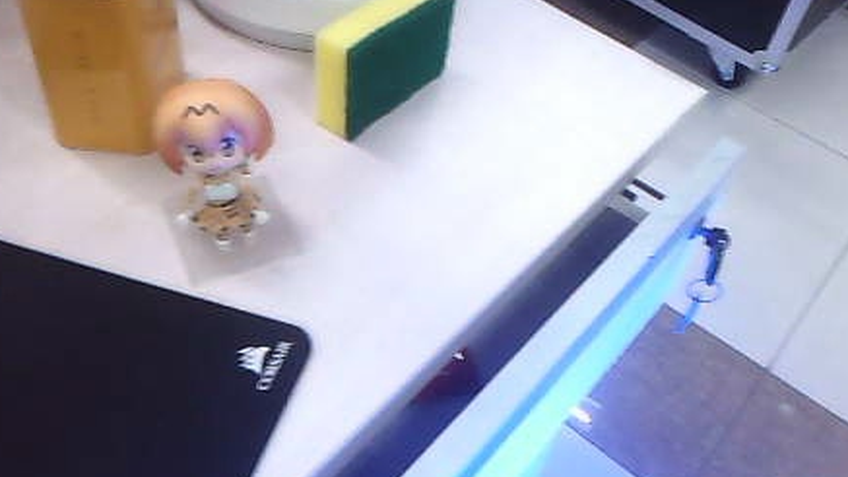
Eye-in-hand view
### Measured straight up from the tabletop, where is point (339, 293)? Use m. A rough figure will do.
0.00 metres

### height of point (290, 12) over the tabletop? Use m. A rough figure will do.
0.04 metres

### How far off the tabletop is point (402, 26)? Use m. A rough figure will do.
0.06 metres

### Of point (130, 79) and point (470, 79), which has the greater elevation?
point (130, 79)

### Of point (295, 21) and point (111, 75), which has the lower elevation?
point (295, 21)

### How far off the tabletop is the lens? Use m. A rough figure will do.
0.39 metres

